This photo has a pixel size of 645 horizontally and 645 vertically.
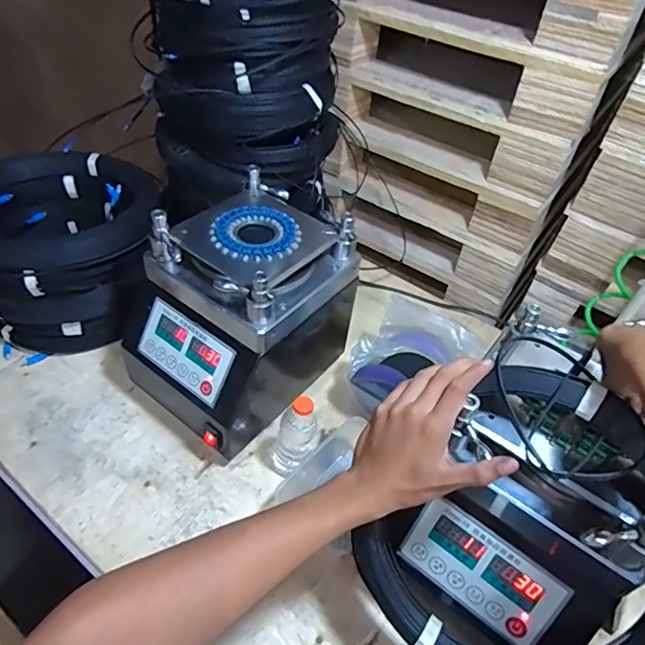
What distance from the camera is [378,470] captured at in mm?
471

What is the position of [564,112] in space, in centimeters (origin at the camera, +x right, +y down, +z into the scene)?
(40.1, -34.8, 83.2)

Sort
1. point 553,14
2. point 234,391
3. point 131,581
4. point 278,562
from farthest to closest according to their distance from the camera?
point 553,14 → point 234,391 → point 278,562 → point 131,581

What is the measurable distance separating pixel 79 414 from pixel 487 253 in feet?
2.712

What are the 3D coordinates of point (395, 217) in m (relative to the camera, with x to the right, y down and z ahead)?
(0.169, -0.242, 1.157)

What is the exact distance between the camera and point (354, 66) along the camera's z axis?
3.386ft

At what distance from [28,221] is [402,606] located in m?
0.883

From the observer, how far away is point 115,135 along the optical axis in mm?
1265

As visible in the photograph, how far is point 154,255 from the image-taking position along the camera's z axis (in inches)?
26.22

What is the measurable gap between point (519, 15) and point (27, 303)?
1.265m

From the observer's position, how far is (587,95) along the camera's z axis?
31.36 inches

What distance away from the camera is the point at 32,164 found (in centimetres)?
88.6

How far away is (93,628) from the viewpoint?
31.9cm

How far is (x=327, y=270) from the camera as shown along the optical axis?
695 mm

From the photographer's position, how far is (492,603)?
50.5 cm

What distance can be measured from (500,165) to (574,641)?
0.763 m

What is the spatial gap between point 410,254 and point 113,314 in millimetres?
658

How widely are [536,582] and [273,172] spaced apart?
0.731m

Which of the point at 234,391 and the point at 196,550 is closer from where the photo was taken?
the point at 196,550

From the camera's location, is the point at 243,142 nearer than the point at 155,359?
No

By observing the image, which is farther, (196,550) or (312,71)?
(312,71)

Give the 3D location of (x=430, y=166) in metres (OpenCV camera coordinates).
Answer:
(0.219, -0.315, 1.014)

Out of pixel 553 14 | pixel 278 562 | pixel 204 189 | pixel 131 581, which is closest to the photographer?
pixel 131 581
